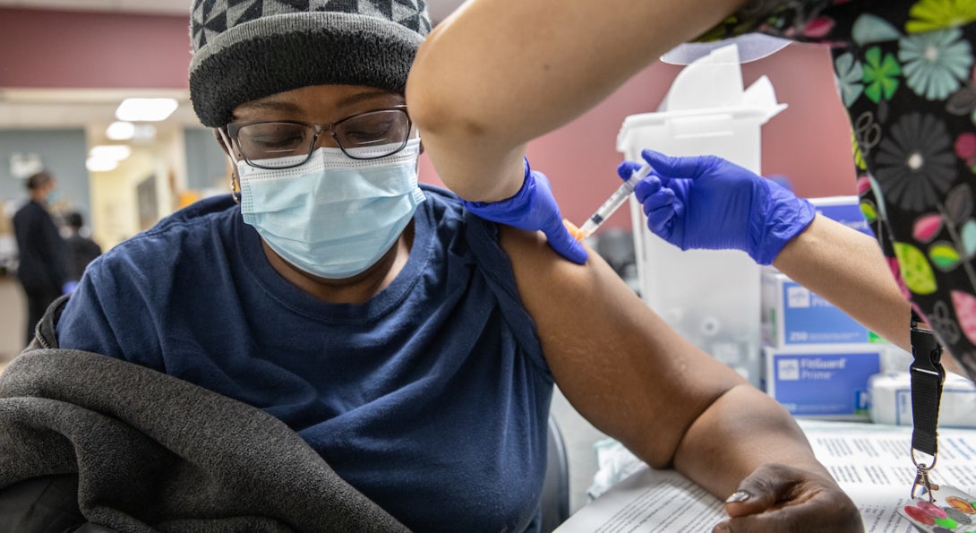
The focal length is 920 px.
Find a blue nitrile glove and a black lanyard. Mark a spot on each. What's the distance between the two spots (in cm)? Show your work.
Blue nitrile glove: at (716, 206), depth ≈ 80.4 cm
Black lanyard: at (924, 400), depth ≈ 62.6 cm
Offset in the image plane ≈ 17.4 cm
Depth offset = 80.4 - 62.6 = 17.8 cm
Total distance = sqrt(offset in the image plane^2 + depth offset^2) = sqrt(17.4^2 + 17.8^2) = 24.9 cm
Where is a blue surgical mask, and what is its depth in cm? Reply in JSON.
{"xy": [333, 208], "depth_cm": 73.1}
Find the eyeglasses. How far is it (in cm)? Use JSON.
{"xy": [306, 134], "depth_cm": 72.8}
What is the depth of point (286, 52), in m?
0.699
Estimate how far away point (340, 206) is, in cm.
73.3
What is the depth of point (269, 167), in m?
0.736
